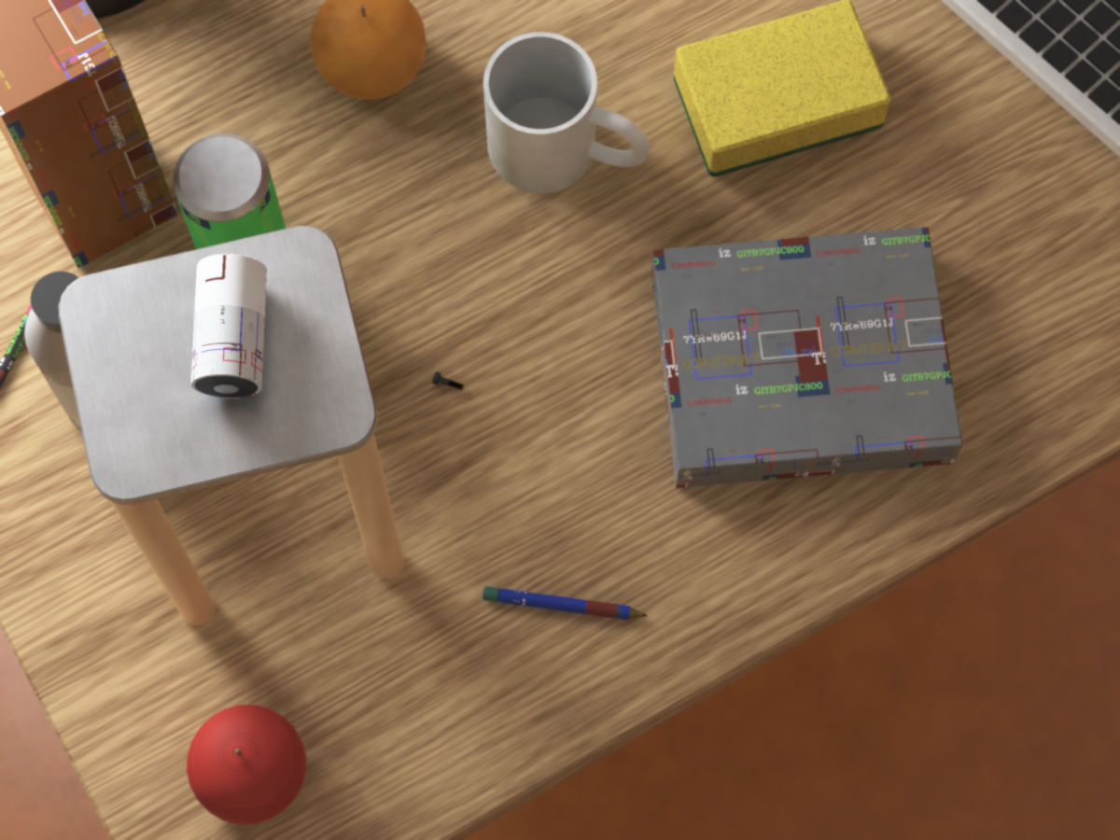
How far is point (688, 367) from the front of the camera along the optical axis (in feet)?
4.399

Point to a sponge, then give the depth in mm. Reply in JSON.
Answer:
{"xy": [780, 88], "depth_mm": 1396}

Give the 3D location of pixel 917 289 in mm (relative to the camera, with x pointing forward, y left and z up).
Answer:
(1356, -208, 76)

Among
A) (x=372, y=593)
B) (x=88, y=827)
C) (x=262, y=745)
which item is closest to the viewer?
(x=262, y=745)

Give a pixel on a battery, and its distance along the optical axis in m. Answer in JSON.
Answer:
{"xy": [229, 327], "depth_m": 1.089}

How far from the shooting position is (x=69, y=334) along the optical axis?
3.683 feet

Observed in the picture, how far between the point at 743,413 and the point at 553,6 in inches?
11.99

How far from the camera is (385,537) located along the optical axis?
1.261 metres

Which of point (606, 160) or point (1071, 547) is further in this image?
point (1071, 547)

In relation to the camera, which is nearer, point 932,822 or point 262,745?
point 262,745

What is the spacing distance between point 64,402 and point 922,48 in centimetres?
56.7

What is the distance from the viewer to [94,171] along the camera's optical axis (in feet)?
4.291

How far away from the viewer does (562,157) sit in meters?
1.373

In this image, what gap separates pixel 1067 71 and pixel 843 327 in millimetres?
230

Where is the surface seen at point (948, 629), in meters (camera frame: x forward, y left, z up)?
(2.289, -0.382, -0.206)

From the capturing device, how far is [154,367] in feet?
3.665

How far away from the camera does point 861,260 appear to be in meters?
1.362

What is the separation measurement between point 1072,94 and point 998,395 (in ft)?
0.649

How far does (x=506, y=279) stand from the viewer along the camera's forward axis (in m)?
1.396
